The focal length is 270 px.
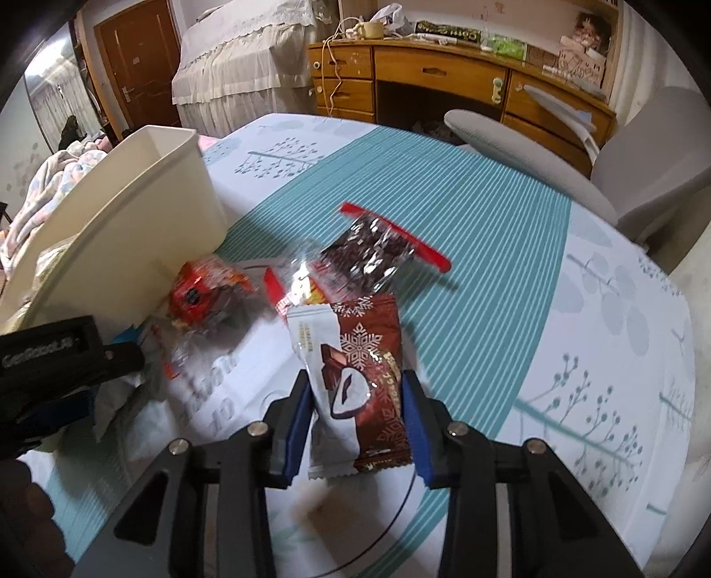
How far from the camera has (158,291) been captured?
152 mm

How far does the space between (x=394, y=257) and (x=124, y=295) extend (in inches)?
6.72

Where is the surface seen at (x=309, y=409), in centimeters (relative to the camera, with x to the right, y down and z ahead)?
(-1.9, 4.1, 10.2)

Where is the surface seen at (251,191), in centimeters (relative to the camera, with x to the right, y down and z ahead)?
(-9.6, -10.4, 21.8)

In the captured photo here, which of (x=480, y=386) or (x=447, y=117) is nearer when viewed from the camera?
(x=480, y=386)

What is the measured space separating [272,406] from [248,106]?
156.3cm

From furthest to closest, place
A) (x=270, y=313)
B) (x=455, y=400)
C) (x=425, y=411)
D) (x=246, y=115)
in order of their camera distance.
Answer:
(x=246, y=115)
(x=270, y=313)
(x=455, y=400)
(x=425, y=411)

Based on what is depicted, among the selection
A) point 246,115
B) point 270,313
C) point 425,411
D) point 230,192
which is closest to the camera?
point 425,411

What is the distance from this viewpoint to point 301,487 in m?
0.10

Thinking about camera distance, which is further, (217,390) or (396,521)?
(217,390)

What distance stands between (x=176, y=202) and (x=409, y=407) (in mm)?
166

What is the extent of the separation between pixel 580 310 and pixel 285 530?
0.21 m

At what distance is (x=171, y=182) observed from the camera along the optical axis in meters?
0.12

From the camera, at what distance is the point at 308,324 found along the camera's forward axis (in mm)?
120

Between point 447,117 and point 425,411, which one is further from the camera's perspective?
point 447,117

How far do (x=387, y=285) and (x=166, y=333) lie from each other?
0.14m

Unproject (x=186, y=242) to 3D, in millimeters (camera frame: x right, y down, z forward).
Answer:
(-113, -43, 151)

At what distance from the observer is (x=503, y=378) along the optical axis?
4.84 inches

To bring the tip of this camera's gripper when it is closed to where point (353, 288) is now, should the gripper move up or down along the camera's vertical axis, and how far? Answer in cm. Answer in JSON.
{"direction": "up", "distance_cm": 4.6}

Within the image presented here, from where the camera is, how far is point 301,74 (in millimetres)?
903

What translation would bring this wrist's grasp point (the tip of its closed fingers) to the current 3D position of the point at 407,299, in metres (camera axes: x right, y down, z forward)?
(0.027, -0.040, 0.021)

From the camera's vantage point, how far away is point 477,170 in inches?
8.42

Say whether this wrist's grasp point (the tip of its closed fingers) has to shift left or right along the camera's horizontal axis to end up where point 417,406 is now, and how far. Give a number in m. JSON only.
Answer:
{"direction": "right", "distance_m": 0.020}

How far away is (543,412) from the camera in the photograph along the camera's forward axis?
0.362 ft

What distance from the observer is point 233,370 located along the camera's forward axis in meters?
0.14

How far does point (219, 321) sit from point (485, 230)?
184 mm

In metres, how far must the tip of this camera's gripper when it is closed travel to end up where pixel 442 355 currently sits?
0.04
